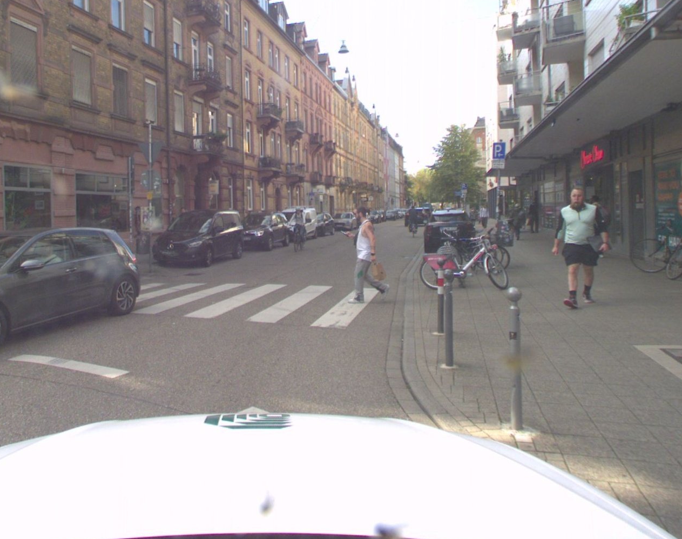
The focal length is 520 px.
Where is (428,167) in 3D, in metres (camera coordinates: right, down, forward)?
(11.29, -14.08, 75.33)

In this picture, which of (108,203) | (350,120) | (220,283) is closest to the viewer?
(220,283)

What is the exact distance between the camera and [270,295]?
10.0 m

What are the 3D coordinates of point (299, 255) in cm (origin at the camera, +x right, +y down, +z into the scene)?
(-172, -51, 1963)

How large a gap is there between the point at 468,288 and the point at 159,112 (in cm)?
1678

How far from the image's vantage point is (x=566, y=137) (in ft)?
56.8

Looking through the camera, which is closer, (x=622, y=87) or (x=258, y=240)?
(x=622, y=87)

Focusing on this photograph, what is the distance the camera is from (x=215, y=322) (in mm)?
7398

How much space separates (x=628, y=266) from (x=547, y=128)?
4197 mm

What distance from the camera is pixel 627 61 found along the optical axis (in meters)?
8.53

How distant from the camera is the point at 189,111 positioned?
24336 millimetres

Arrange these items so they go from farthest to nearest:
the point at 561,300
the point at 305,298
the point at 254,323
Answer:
1. the point at 305,298
2. the point at 561,300
3. the point at 254,323

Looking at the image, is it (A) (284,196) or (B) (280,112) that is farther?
(A) (284,196)

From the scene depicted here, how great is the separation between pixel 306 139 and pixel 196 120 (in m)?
22.7

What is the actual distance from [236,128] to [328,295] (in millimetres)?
23313

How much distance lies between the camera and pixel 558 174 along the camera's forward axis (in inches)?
973

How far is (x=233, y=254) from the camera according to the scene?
18.9 meters

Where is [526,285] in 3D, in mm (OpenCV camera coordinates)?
(3391, 263, 11021)

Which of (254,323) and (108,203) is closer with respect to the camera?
(254,323)

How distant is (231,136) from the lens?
30.6 m

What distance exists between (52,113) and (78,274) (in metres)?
11.1

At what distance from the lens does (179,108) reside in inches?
934

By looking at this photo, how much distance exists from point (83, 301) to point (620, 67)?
883cm
